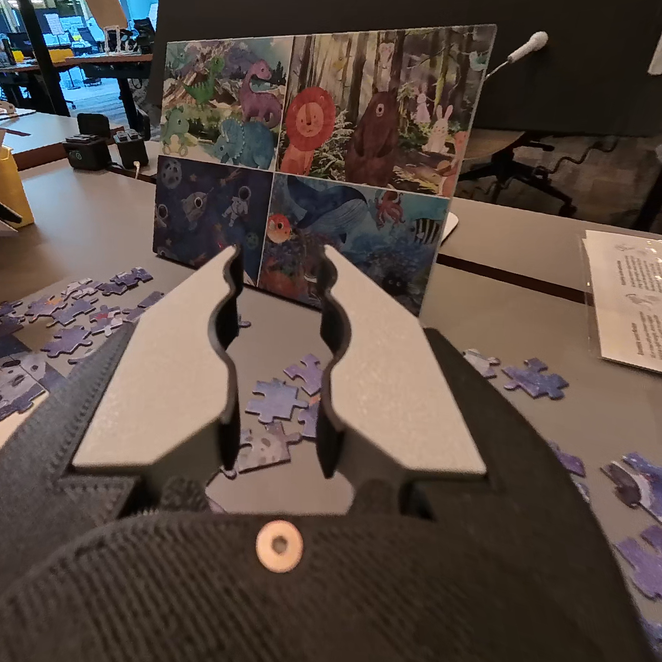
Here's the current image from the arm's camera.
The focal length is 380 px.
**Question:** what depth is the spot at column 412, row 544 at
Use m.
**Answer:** 0.056 m

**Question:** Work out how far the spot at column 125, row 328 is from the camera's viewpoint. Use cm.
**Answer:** 8.6 cm

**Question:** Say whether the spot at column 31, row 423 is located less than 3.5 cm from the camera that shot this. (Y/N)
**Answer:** N

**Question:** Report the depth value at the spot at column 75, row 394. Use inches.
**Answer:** 2.8 in

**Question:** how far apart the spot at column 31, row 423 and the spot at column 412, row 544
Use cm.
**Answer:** 6.6 cm

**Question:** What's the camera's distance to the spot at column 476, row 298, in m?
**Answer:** 0.362 m

